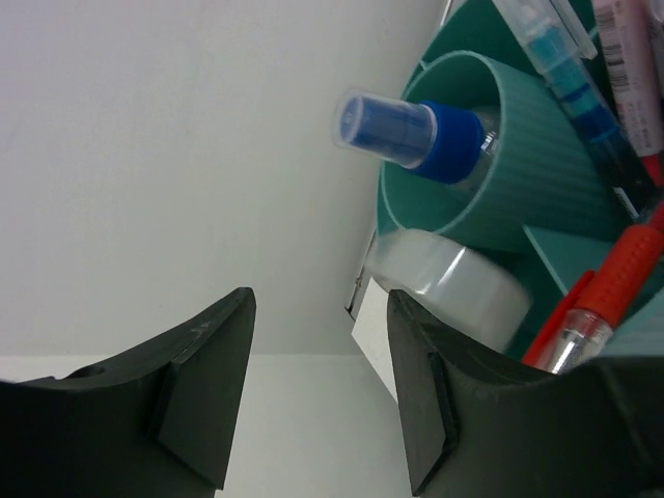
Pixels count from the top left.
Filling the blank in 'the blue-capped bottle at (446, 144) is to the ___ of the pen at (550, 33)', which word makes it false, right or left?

right

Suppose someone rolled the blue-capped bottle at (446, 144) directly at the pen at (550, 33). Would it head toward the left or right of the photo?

right

